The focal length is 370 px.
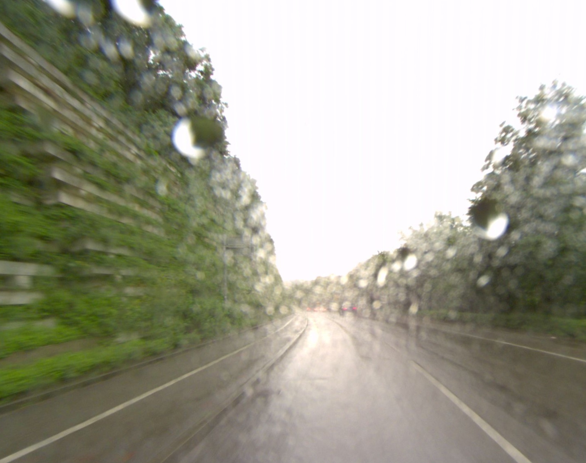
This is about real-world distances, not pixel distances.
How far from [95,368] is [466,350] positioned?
9.10 meters

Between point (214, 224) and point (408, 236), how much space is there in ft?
55.9

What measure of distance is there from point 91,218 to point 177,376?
4.73m

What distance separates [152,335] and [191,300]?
4.78 metres

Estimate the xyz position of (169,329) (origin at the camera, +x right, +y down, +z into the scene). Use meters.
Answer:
(-3.37, 2.79, 10.72)

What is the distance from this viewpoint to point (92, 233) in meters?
10.2

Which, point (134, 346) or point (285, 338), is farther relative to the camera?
point (285, 338)

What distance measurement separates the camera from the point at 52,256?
9.74 m

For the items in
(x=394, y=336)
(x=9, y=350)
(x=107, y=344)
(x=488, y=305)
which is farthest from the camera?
(x=488, y=305)

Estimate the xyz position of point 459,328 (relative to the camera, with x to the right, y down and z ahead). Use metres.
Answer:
(8.12, 4.59, 16.56)

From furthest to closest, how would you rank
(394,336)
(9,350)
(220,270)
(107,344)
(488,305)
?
(220,270), (488,305), (394,336), (107,344), (9,350)

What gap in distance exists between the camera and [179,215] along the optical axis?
18302 millimetres

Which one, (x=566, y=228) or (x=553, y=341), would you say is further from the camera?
(x=566, y=228)

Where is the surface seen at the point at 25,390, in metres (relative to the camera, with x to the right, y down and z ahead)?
(-3.90, 2.38, 5.86)

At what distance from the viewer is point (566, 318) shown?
10928 mm

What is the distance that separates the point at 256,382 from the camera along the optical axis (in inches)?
280

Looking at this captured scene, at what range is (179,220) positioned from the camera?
17448mm

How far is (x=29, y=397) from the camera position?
5.85 metres

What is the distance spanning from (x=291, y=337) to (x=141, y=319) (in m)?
7.02

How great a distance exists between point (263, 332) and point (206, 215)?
870cm

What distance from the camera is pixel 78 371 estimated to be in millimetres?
6883

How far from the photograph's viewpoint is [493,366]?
24.2ft
